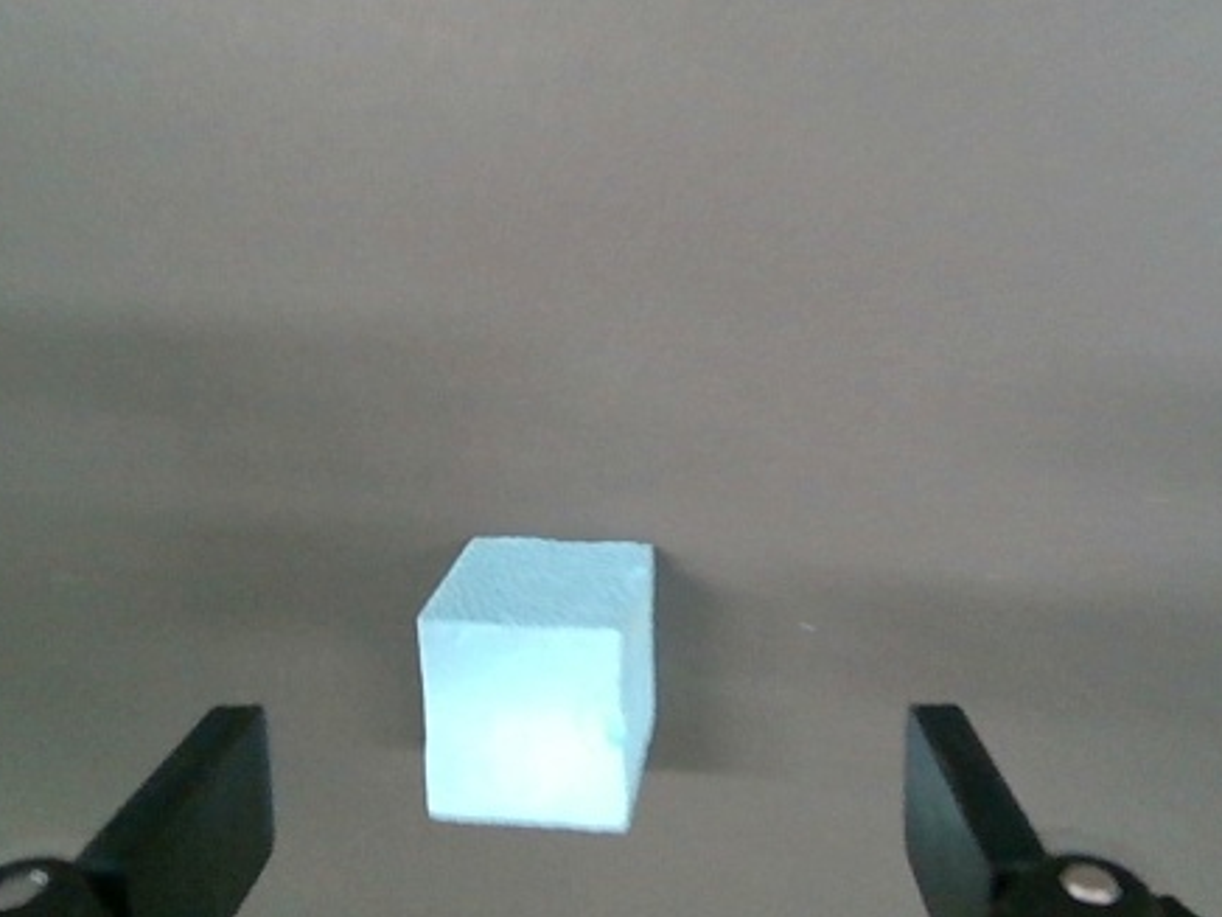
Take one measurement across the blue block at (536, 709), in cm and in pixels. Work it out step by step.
Actual size ~ 8.4 cm
Edges: (536, 539), (536, 825)
Apparent size = 825 - 539 = 286 px
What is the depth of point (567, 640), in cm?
28.6
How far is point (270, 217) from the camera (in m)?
0.335
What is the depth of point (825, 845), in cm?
36.4
